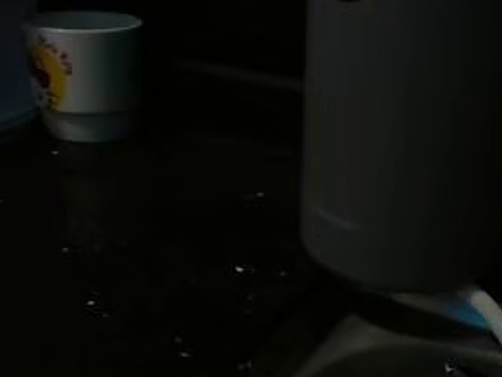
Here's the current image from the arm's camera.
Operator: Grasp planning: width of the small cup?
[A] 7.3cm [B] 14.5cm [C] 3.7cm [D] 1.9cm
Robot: A
